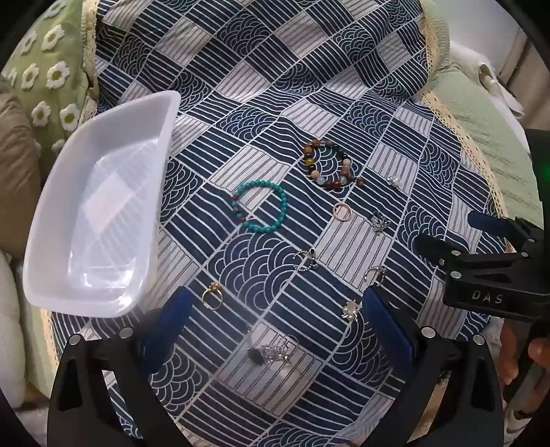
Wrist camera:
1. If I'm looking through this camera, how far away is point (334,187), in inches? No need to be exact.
Approx. 9 inches.
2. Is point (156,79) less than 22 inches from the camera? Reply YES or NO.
YES.
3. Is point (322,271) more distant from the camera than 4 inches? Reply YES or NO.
YES.
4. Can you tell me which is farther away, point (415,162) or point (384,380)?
Point (415,162).
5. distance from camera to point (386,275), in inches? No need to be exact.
Approx. 8 inches.
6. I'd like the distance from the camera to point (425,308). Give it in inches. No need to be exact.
Approx. 7 inches.
